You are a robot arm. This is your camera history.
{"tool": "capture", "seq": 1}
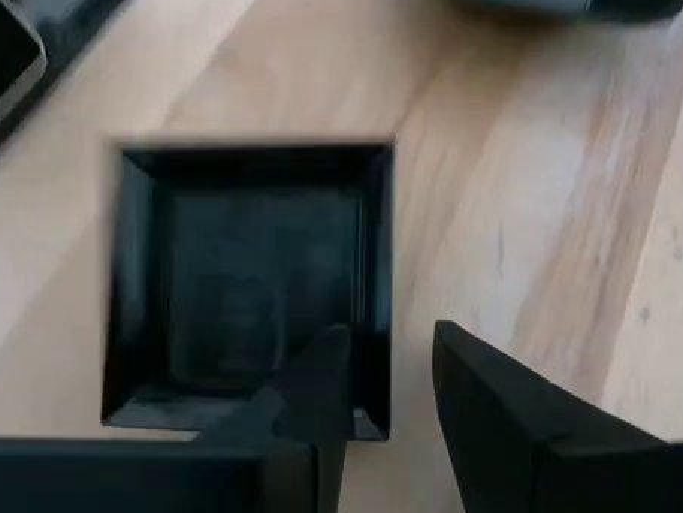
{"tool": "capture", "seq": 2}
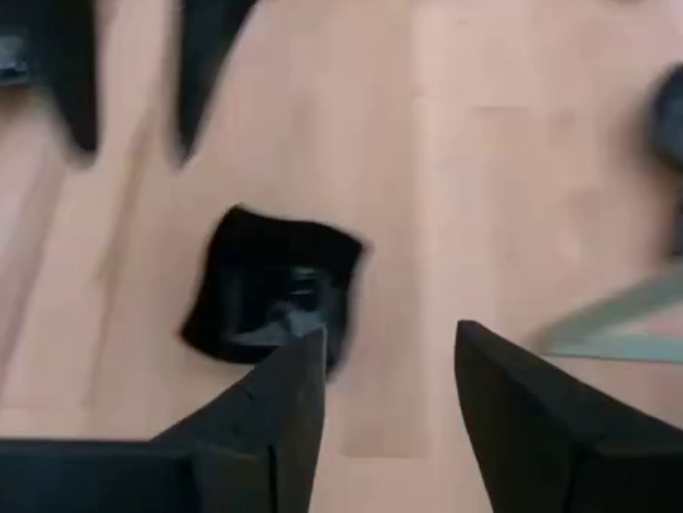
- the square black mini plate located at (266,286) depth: 28.7 centimeters
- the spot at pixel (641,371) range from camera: 30.1 centimeters
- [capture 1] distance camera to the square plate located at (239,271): 12.3 centimeters
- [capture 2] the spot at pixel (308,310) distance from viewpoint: 28.6 centimeters
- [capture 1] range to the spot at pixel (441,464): 10.6 centimeters
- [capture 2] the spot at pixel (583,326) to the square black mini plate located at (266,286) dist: 17.8 centimeters
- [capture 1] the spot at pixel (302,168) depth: 12.5 centimeters
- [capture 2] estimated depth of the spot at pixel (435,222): 32.8 centimeters
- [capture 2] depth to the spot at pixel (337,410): 27.6 centimeters
